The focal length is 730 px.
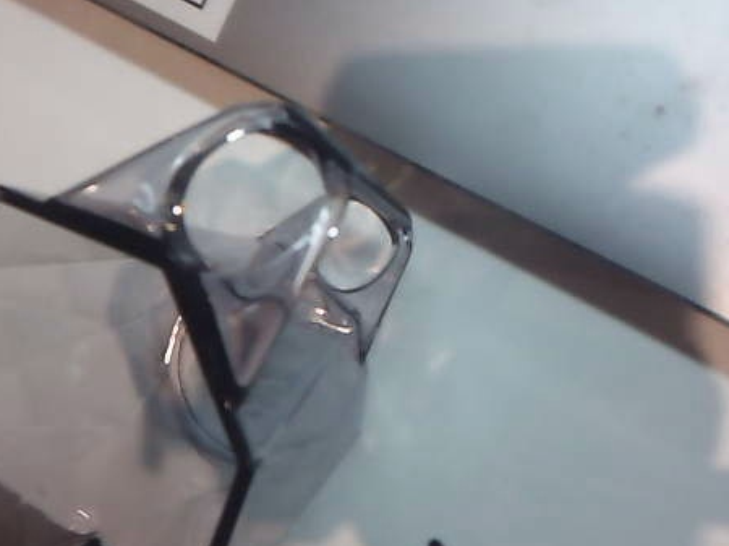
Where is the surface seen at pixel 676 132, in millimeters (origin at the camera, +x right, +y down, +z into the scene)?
(68, -31, 164)

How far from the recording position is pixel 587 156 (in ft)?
0.552

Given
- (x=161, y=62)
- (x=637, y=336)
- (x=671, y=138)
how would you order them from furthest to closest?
(x=161, y=62) → (x=637, y=336) → (x=671, y=138)

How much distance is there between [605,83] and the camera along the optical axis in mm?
167

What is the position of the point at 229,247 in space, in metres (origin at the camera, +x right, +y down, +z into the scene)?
(-0.039, -0.008, 0.211)

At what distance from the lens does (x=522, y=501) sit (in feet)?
0.629

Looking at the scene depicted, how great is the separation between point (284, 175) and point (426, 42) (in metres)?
0.055

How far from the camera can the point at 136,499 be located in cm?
21.9

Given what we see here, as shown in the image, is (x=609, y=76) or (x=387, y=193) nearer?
(x=609, y=76)

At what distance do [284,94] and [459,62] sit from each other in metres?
0.045

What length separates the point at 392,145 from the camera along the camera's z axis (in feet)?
0.590

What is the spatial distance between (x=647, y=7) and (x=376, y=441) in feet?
0.409

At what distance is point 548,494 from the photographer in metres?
0.190

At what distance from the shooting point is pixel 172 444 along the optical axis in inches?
8.51

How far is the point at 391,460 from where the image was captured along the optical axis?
0.200m

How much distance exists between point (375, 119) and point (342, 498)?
103 millimetres
